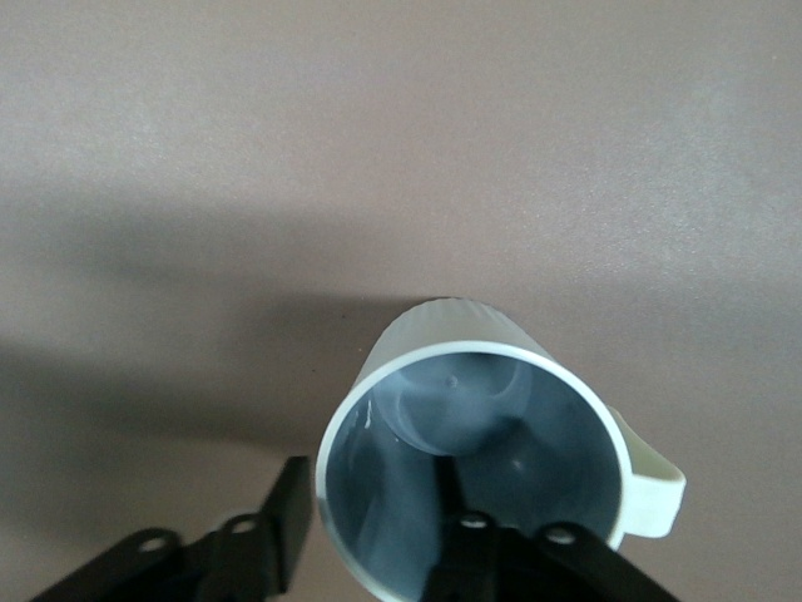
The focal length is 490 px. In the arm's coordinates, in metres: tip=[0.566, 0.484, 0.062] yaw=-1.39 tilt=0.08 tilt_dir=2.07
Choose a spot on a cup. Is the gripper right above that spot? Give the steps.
Cup: pixel (470, 439)
Spot straight below the gripper: (372, 479)
Error right in the picture ≈ 0.037 m
Error up in the picture ≈ -0.008 m (as if seen from straight overhead; perspective puts the point's pixel above the landing spot)
Picture right, in the arm's axes = (cos(yaw), sin(yaw)) = (cos(-1.39), sin(-1.39)) = (0.180, -0.984)
Picture up, in the arm's axes = (-sin(yaw), cos(yaw)) = (0.984, 0.180)
Move = error right × picture right + error up × picture up = 0.037 × (0.180, -0.984) + (-0.008) × (0.984, 0.180) = (-0.001, -0.038) m
New position = tip + move = (0.566, 0.484) + (-0.001, -0.038) = (0.565, 0.446) m
Distance to move = √((-0.001)² + (-0.038)²) = 0.038 m
Lined up (within 0.02 m)? 0.038 ≥ 0.02, so no
